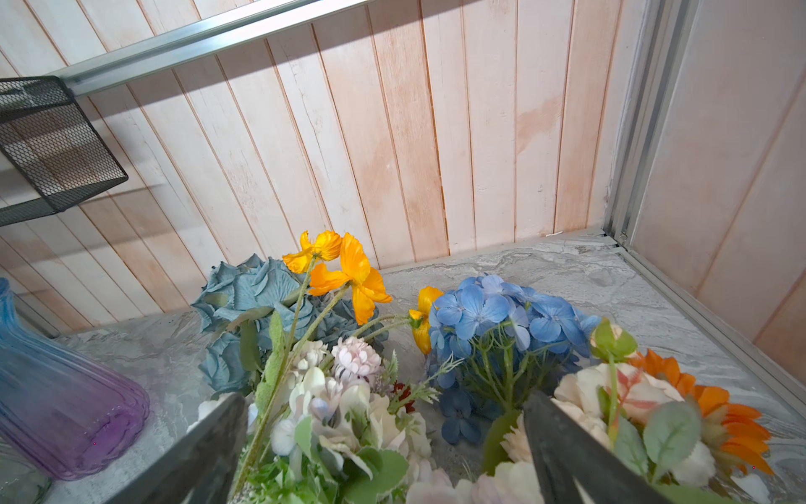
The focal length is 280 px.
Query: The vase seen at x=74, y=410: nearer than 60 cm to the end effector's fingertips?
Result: Yes.
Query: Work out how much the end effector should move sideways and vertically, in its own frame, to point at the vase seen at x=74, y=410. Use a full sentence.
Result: The in-plane displacement from the gripper axis to the vase seen at x=74, y=410 amounts to 34.4 cm to the left and 20.8 cm down.
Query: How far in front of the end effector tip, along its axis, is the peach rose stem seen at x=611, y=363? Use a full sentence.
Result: Along the gripper's pointing direction, the peach rose stem seen at x=611, y=363 lies ahead of the fingertips by 8.0 cm.
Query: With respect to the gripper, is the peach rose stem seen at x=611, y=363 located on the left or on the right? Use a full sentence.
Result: With respect to the fingers, the peach rose stem seen at x=611, y=363 is located on the right.
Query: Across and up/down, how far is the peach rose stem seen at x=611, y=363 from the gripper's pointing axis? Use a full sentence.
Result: The in-plane displacement from the gripper axis to the peach rose stem seen at x=611, y=363 amounts to 16.4 cm to the right and 7.1 cm down.
